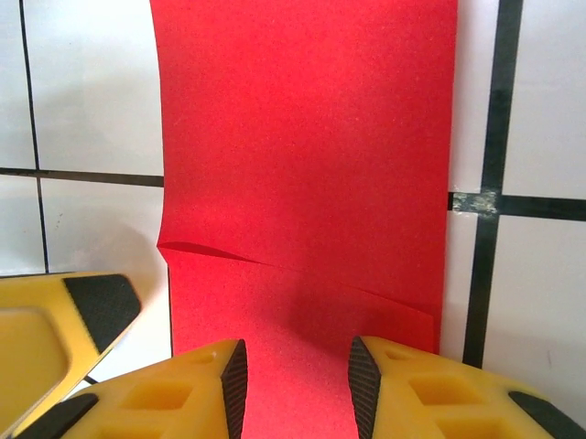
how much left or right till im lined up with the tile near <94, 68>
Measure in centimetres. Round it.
8 centimetres to the left

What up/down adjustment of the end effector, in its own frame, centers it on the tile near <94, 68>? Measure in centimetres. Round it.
6 centimetres up

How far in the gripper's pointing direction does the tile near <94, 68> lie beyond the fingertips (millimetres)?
86 millimetres

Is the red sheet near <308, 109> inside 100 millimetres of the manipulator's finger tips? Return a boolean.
true

